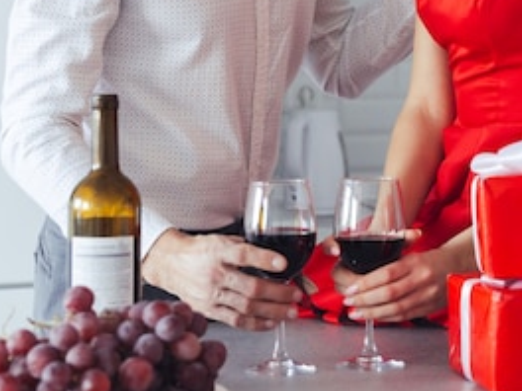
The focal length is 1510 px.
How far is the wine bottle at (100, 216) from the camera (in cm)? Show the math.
Endpoints: (104, 93), (104, 311)
Physical size ≈ 21.9 cm
Size in pixels = 311 - 93 = 218 px
Depth = focal length × physical size / size in pixels = 1510 × 21.9 / 218 = 151.7 cm
